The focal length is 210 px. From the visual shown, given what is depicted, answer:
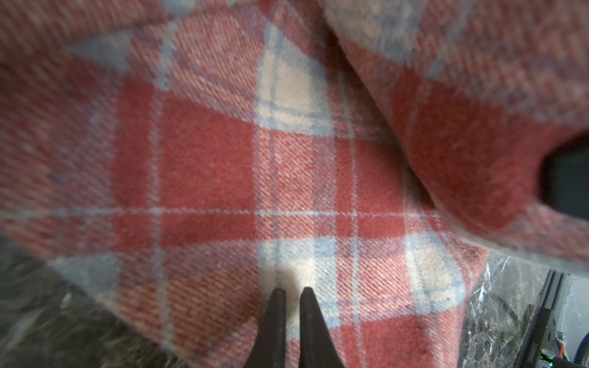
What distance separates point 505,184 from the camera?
6.4 cm

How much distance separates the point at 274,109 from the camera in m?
0.095

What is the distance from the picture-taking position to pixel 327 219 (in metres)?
0.109

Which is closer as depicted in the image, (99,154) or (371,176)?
(99,154)

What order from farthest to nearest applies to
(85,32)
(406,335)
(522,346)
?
(522,346), (406,335), (85,32)

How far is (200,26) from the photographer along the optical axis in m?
0.076

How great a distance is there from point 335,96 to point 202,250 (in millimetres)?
95

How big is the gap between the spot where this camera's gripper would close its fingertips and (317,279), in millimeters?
17

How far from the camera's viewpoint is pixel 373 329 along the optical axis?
0.385 ft

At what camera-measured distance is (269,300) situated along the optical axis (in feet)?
0.301

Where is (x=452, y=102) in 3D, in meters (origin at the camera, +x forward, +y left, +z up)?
(0.065, -0.051, 0.024)

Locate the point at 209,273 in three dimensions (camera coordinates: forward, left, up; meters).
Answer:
(0.081, 0.033, -0.033)

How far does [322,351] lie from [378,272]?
0.071 metres

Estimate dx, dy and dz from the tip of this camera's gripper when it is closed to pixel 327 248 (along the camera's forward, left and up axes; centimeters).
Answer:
(1.3, -1.9, 2.0)

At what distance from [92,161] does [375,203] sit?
128 mm

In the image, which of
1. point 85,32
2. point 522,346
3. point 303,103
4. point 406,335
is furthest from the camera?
point 522,346

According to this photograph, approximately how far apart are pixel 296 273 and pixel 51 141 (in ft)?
0.319

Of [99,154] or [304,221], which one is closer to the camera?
[99,154]

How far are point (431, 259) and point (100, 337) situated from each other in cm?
17.2

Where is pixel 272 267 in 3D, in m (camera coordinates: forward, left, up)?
(0.093, 0.009, -0.035)

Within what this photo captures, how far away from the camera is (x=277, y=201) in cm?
9.7

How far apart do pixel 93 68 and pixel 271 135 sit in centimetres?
6.2

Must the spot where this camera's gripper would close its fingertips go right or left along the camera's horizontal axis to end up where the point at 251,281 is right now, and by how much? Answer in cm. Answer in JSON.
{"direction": "left", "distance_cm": 1.7}

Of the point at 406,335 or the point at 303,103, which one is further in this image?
the point at 406,335

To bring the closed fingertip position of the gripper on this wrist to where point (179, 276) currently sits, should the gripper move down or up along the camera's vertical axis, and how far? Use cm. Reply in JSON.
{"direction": "up", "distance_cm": 1.9}

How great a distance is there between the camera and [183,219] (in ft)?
0.256

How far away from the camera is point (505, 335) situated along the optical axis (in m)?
0.240
